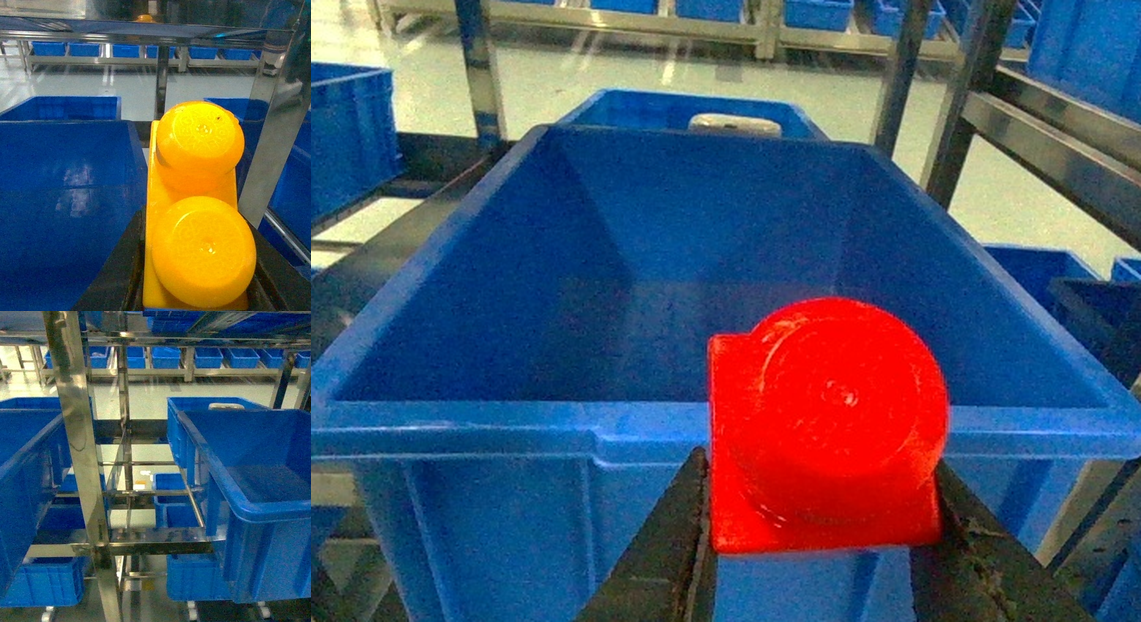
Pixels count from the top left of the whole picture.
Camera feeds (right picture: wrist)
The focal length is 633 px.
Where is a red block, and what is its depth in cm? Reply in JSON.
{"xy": [823, 426], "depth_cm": 7.2}
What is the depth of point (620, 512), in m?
0.26
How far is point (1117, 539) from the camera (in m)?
0.58
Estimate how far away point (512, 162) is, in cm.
51.0
